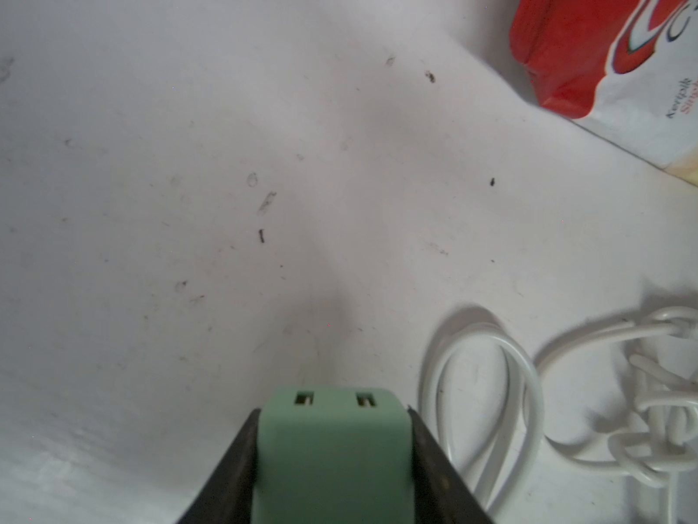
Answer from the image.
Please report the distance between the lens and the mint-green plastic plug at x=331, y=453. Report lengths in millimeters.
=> 75 millimeters
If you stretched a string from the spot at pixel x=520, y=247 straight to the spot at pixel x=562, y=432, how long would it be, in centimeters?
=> 9.4 centimeters
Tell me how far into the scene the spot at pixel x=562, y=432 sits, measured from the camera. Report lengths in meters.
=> 0.165 meters
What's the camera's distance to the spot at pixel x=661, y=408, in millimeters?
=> 170 millimeters
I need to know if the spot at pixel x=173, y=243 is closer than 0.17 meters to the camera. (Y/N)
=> Y
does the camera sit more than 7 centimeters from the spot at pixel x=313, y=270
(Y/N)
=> Y
